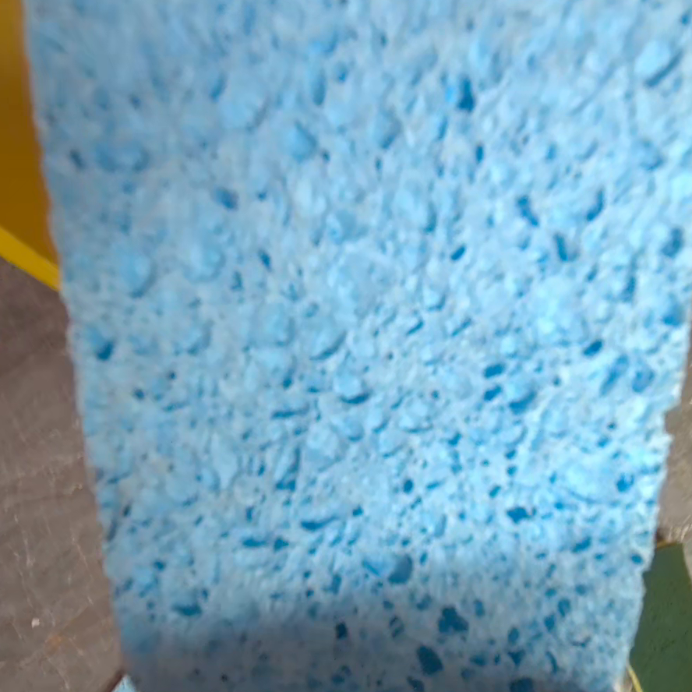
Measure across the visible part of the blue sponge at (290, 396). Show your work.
Actual size ≈ 7.1 cm
Opposite edges: (77, 396), (679, 396)
Apparent size = 679 − 77 = 602 px
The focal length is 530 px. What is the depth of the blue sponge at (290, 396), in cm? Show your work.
Distance = focal length × actual size ÷ apparent size = 530 × 7.1 ÷ 602 = 6.3 cm
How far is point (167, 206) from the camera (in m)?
0.06
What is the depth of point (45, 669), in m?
0.38
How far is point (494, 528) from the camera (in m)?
0.07
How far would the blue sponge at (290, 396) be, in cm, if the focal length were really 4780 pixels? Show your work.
Distance = focal length × actual size ÷ apparent size = 4780 × 7.1 ÷ 602 = 56.4 cm
